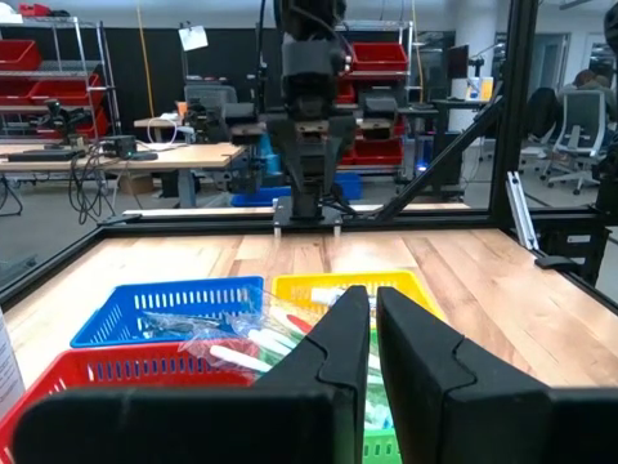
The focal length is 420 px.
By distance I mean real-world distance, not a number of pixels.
### Please determine how far apart point (350,340) and point (97,366) are.
approximately 0.318m

### What's nearer the camera in this picture, point (22,19) or point (192,123)?
point (192,123)

### Which sits closer to the camera, point (170,290) or point (350,340), in this frame?
point (350,340)

